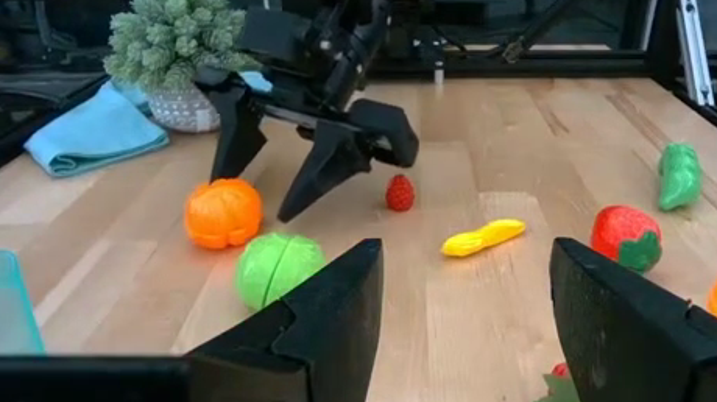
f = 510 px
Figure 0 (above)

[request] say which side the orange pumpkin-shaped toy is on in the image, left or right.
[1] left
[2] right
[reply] 1
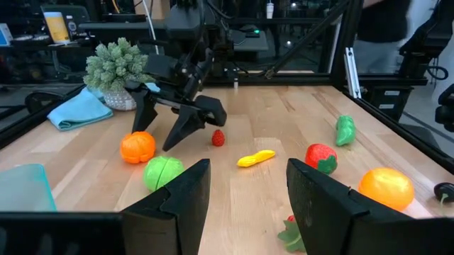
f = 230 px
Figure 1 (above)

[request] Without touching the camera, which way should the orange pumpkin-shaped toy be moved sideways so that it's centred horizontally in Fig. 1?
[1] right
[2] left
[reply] 1
